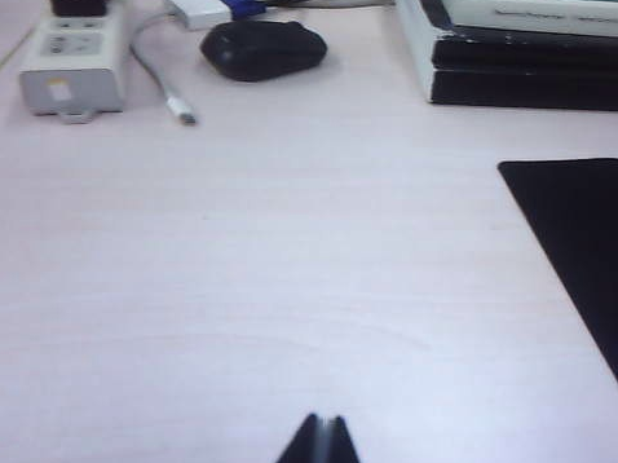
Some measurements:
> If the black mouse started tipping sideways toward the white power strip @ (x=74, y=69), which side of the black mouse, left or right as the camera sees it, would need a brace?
left
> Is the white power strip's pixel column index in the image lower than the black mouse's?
yes
